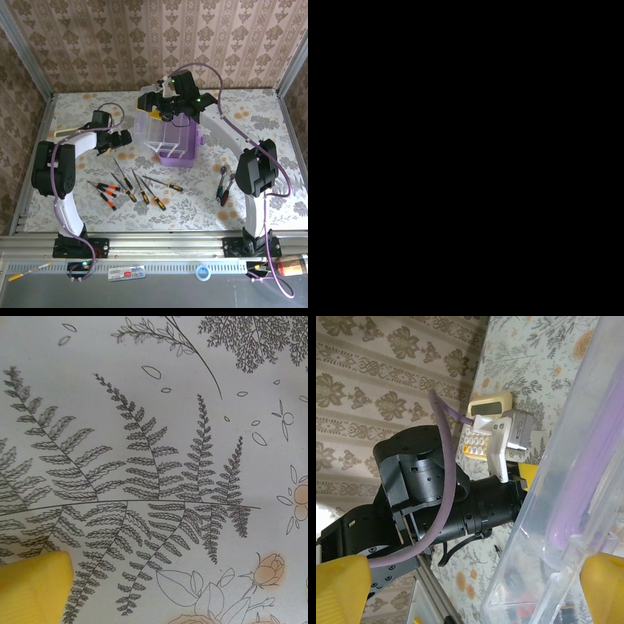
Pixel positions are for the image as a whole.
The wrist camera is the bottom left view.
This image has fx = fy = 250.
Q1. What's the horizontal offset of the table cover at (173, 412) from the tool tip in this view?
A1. 0.3 in left

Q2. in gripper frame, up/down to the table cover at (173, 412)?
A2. 1.9 in up

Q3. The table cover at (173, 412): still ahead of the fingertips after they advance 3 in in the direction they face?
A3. nope

